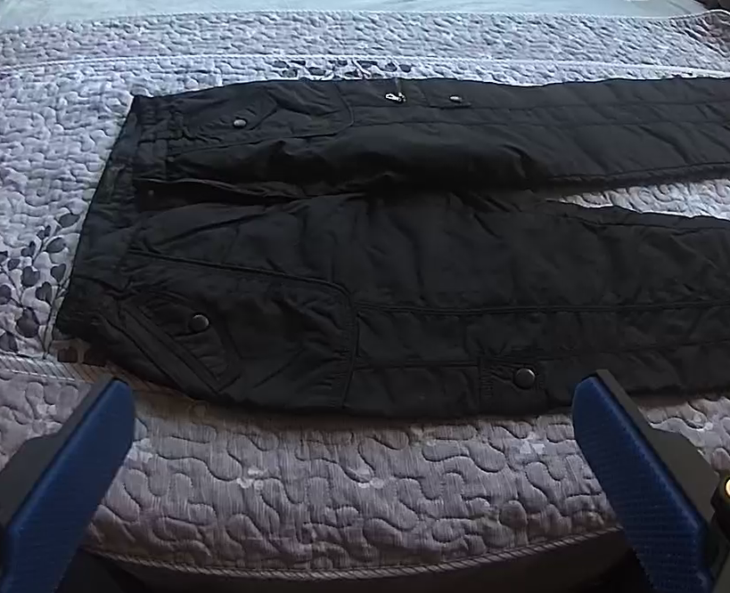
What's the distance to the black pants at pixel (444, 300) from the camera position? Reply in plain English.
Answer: 47.4 cm, roughly.
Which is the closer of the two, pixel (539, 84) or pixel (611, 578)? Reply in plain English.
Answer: Pixel (611, 578) is closer.
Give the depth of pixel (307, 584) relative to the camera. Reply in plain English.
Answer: It's about 37.5 cm away.
